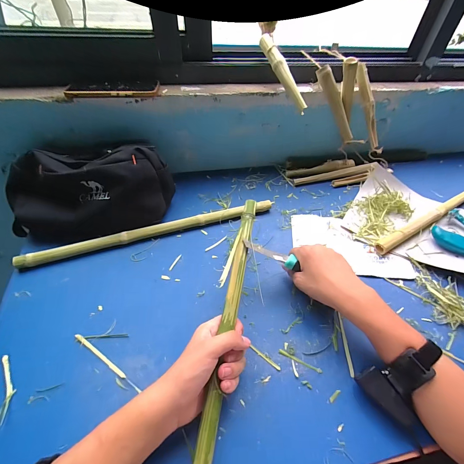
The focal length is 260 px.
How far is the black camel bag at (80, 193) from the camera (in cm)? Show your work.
Edges: (6, 199), (175, 187)
Real size ≈ 31.7 cm
Apparent size = sqrt((175 - 6)^2 + (199 - 187)^2) = 169 px
Distance from the camera = focal length * real size / apparent size = 260 * 31.7 / 169 = 48.8 cm
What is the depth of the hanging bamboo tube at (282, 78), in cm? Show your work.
Edges: (262, 34), (303, 111)
Real size ≈ 18.4 cm
Apparent size = sqrt((303 - 262)^2 + (111 - 34)^2) = 87 px
Distance from the camera = focal length * real size / apparent size = 260 * 18.4 / 87 = 55.0 cm
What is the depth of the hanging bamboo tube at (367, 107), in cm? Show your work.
Edges: (359, 61), (378, 153)
Real size ≈ 21.4 cm
Apparent size = sqrt((378 - 359)^2 + (153 - 61)^2) = 94 px
Distance from the camera = focal length * real size / apparent size = 260 * 21.4 / 94 = 59.2 cm
